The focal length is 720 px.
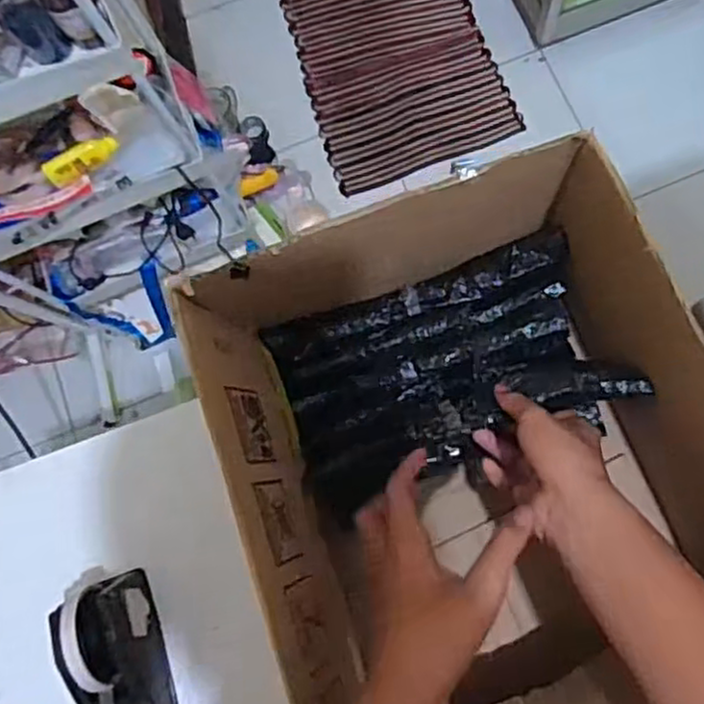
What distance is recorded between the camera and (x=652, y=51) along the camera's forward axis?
1.462 metres

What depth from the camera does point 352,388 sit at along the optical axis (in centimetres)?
65.3

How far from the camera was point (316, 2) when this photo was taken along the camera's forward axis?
156.9cm

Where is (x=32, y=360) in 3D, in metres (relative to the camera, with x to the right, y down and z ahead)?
(-0.628, 0.013, 1.498)

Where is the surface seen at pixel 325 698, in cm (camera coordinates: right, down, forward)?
(-1.5, 21.9, 47.7)

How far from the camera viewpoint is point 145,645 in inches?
25.97

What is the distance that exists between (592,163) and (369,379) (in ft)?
0.895

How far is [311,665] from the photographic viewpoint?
0.481 meters

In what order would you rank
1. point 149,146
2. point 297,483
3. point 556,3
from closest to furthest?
point 297,483, point 149,146, point 556,3

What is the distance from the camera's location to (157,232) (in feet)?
3.857

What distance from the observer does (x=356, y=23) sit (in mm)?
1556

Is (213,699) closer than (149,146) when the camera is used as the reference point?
Yes

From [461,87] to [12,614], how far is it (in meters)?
1.245

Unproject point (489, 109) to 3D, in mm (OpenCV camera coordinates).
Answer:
(294, -520, 1482)

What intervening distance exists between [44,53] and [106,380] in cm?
81.9

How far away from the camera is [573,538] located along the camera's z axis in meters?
0.447

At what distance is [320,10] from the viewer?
156.4cm

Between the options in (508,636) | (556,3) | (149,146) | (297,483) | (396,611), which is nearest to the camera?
(396,611)

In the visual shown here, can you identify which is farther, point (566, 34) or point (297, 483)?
point (566, 34)

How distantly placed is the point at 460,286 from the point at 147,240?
0.697m

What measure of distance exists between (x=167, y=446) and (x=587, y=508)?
455 mm

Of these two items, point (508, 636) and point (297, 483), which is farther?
point (508, 636)

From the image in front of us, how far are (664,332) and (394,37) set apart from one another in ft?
4.123
